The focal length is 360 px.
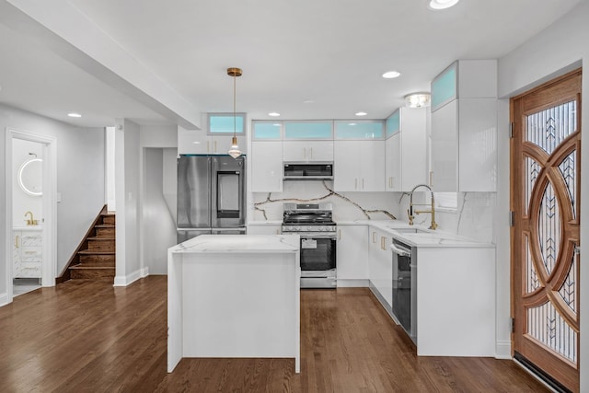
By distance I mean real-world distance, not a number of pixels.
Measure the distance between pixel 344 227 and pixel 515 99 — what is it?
2663mm

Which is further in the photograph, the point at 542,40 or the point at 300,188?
the point at 300,188

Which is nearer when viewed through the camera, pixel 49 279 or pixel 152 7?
pixel 152 7

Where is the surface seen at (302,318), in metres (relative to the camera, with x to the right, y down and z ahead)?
(0.08, 1.29, 3.81)

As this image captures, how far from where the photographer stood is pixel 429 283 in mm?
2945

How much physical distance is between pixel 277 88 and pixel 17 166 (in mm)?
4622

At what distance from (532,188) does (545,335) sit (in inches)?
41.4

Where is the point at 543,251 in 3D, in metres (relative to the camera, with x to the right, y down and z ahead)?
(1.77, 0.39, 2.58)

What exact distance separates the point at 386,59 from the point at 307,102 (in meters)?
1.47

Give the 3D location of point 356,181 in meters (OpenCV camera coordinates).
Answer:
(0.90, -0.21, 5.27)

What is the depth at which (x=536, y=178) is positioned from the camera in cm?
265

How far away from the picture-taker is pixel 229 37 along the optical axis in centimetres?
254

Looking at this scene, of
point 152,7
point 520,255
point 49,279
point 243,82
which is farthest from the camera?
point 49,279

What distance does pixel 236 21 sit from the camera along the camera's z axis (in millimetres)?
2311

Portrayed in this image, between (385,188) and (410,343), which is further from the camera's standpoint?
(385,188)

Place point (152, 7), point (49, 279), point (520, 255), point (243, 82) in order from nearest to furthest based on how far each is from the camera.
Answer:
point (152, 7)
point (520, 255)
point (243, 82)
point (49, 279)

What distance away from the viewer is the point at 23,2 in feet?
5.66

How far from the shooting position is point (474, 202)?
3252 millimetres

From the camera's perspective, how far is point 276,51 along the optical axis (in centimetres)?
278

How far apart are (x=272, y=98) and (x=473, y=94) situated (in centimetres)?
208

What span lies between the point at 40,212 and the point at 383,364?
5660 mm

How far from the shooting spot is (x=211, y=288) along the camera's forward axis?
115 inches

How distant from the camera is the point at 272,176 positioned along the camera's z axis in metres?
5.26
